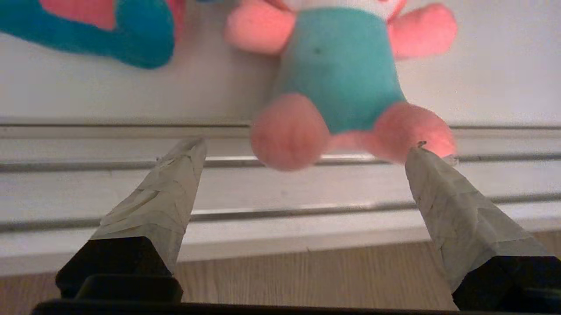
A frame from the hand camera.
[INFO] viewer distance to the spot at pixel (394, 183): 9.8 in
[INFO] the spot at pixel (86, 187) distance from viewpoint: 8.0 in
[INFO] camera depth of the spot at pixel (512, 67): 10.9 in
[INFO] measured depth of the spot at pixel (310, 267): 11.7 in
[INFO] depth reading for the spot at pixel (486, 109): 10.6 in
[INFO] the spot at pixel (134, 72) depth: 8.2 in
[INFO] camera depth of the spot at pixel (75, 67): 7.9 in
